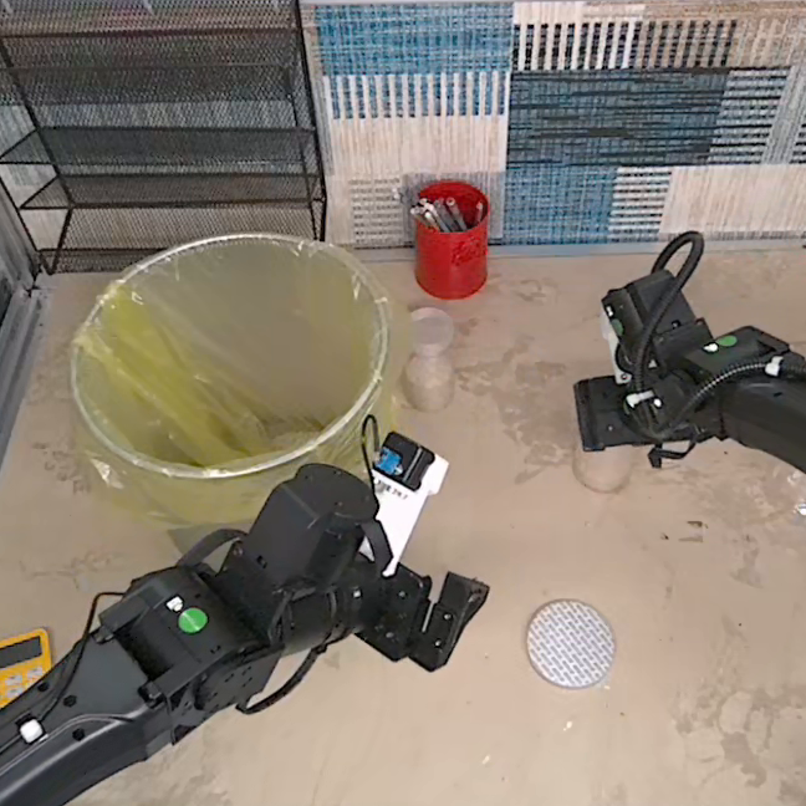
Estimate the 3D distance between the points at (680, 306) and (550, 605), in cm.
34.2
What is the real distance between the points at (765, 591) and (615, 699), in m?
0.19
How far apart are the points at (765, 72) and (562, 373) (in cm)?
41.6
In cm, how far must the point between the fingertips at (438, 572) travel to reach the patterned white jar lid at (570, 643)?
20.9
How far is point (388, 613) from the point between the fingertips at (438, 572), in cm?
10.4
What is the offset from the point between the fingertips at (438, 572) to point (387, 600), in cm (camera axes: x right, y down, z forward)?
-3.5, -0.5, -9.9
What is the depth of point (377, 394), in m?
0.75
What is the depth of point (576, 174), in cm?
119.2
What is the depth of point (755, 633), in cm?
91.7
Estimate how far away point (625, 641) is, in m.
0.90
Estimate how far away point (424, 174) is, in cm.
118.2
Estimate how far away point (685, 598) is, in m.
0.93
